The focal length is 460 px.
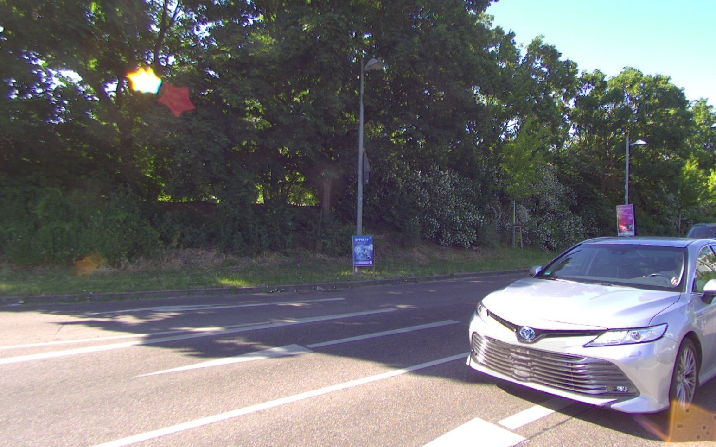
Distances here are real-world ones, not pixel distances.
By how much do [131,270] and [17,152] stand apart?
6.62m

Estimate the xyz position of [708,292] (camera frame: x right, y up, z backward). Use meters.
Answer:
(3.21, -0.61, -4.13)

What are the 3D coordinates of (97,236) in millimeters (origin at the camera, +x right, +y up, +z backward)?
(-6779, -333, -12143)

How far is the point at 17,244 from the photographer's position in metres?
11.4

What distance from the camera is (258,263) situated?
13923mm

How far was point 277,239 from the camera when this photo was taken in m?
15.2

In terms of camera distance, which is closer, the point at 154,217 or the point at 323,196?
the point at 154,217

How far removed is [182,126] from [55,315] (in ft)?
18.6

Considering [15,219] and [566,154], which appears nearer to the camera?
[15,219]

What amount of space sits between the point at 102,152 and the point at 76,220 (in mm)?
3464

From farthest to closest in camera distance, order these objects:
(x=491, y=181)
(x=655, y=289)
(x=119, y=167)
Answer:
(x=491, y=181) > (x=119, y=167) > (x=655, y=289)

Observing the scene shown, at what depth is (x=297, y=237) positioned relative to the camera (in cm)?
1657

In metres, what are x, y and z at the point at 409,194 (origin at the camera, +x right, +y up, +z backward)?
(2.25, 1.22, -20.12)

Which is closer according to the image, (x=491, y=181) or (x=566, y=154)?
(x=491, y=181)

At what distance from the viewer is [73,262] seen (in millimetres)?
11939

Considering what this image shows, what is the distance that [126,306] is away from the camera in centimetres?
881

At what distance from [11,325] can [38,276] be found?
14.6 ft

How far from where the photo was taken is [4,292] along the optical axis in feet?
30.2

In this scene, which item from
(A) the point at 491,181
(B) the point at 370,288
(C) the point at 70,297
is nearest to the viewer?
(C) the point at 70,297

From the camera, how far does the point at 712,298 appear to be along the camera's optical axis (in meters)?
4.08

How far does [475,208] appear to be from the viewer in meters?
22.0

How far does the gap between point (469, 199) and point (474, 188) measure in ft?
2.84

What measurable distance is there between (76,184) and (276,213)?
22.5 feet
